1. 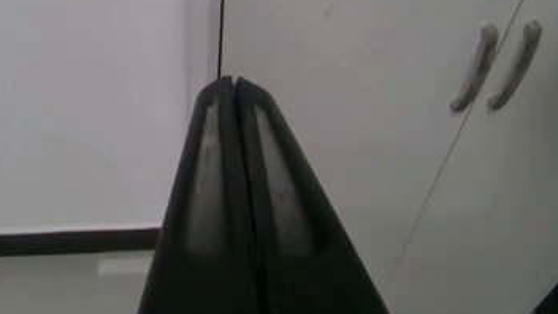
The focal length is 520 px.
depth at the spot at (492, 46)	0.43 m
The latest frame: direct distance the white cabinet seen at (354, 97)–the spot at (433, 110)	0.08 m
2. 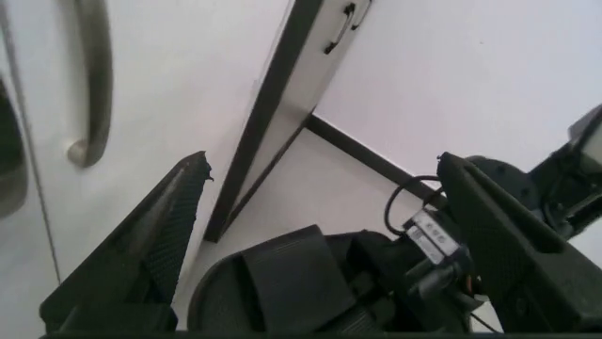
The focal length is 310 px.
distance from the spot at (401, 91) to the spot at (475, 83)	0.25 m
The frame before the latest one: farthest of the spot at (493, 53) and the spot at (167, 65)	The spot at (167, 65)
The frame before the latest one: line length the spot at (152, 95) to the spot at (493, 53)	0.44 m
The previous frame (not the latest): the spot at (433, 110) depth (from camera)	0.48 m
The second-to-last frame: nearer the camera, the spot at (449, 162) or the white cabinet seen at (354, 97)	The white cabinet seen at (354, 97)
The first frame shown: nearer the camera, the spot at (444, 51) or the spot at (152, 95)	The spot at (444, 51)
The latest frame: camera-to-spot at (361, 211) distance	1.16 m
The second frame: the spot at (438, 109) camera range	1.16 m
